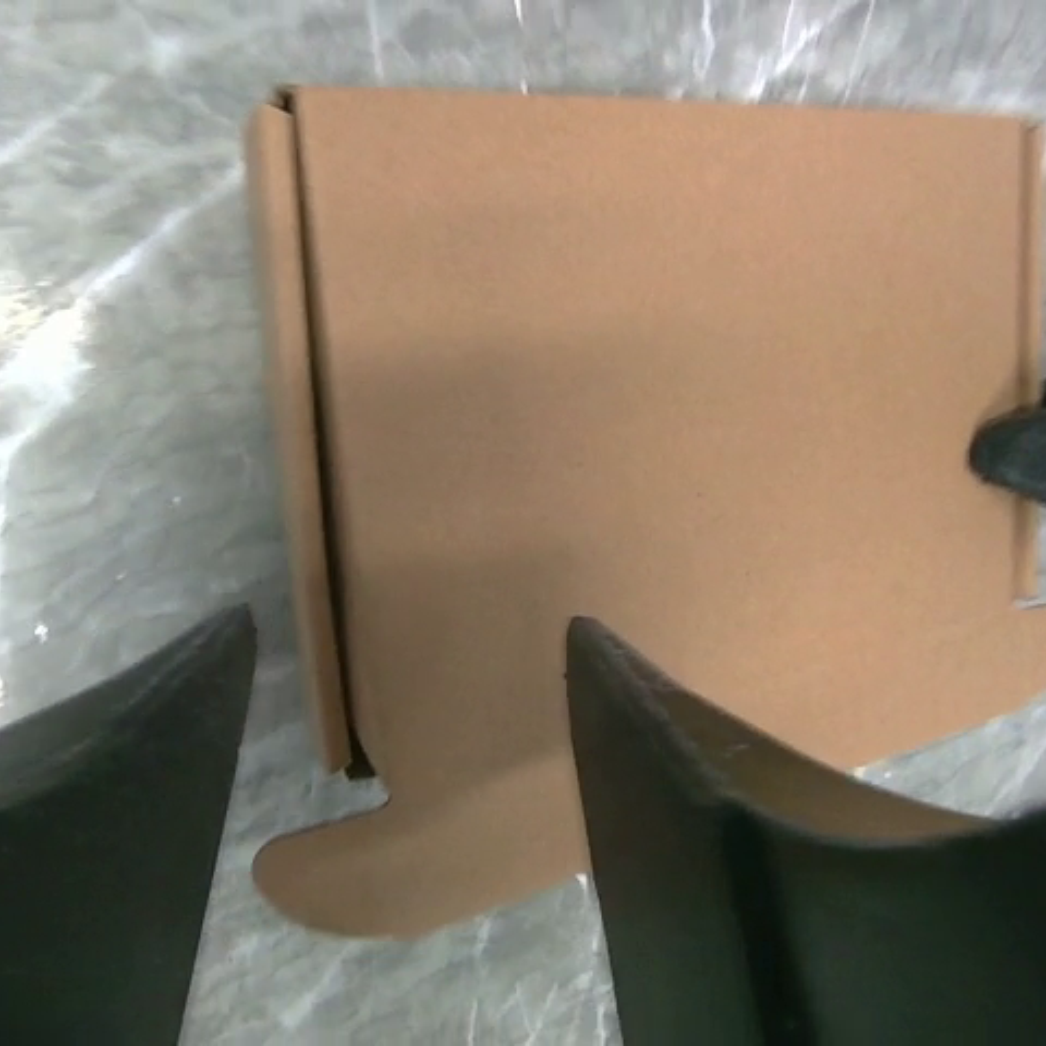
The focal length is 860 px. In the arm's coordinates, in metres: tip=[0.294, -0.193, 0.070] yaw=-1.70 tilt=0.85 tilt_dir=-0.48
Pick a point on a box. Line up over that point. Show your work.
Box: at (646, 365)
Going straight down, the gripper lands at: (385, 615)
Offset right in the image: about 0.057 m
Offset up in the image: about 0.049 m
Image right, in the arm's axes = (cos(yaw), sin(yaw)) = (cos(-1.70), sin(-1.70)) = (-0.129, -0.992)
Image up, in the arm's axes = (-sin(yaw), cos(yaw)) = (0.992, -0.129)
Move = offset right * image right + offset up * image up = 0.057 * (-0.129, -0.992) + 0.049 * (0.992, -0.129) = (0.041, -0.063) m
Target = tip + move = (0.294, -0.193) + (0.041, -0.063) = (0.335, -0.256) m
Length of the move = sqrt(0.041^2 + (-0.063)^2) = 0.075 m
Lined up before moving (within 0.02 m)? 0.075 >= 0.02, so no
